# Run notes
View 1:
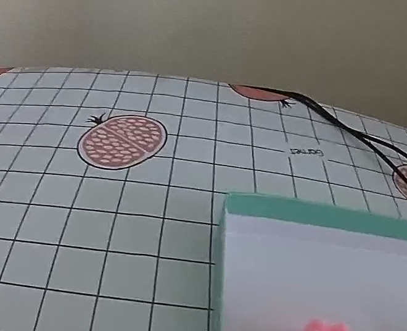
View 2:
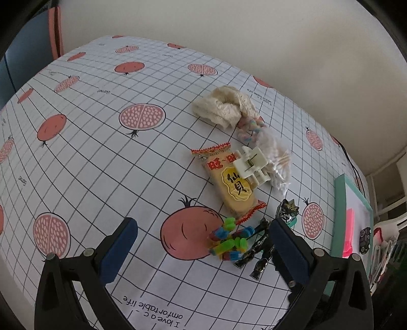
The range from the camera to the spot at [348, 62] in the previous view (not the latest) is 42.8 cm.
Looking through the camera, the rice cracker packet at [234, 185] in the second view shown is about 16.6 cm away.
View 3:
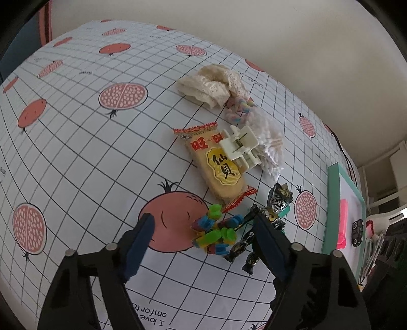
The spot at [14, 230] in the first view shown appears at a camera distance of 20.6 cm.
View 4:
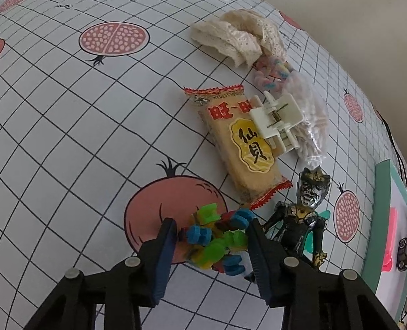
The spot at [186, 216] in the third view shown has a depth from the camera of 14.8 cm.
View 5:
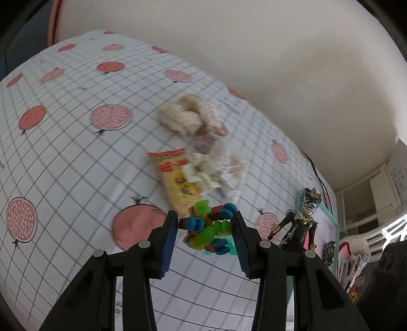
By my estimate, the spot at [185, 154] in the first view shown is 27.6 cm from the camera.
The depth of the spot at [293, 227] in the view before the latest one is 12.4 cm.
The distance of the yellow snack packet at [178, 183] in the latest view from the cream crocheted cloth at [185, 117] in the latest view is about 10.3 cm.
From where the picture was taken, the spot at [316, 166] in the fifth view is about 52.7 cm away.
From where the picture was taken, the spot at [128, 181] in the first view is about 24.9 cm away.
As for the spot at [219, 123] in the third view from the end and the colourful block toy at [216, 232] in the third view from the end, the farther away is the spot at [219, 123] in the third view from the end.
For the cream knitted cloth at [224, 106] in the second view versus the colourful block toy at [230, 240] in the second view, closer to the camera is the colourful block toy.
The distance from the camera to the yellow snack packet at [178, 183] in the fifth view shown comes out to 18.2 cm.
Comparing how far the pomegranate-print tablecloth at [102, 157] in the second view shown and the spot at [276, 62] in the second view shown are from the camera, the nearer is the pomegranate-print tablecloth at [102, 157] in the second view shown.
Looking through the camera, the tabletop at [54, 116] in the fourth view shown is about 12.0 cm away.
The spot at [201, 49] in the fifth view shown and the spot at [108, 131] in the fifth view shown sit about 44.2 cm from each other.
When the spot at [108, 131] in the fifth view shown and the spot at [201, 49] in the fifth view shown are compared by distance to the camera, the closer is the spot at [108, 131] in the fifth view shown.
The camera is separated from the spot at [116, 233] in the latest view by 14.8 cm.
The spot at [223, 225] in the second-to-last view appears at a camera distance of 10.5 cm.
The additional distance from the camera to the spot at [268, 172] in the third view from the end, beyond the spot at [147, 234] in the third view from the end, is 8.9 cm.
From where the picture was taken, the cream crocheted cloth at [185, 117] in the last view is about 22.0 cm away.
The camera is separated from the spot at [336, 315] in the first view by 18.3 cm.
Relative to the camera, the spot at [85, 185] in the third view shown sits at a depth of 12.4 cm.
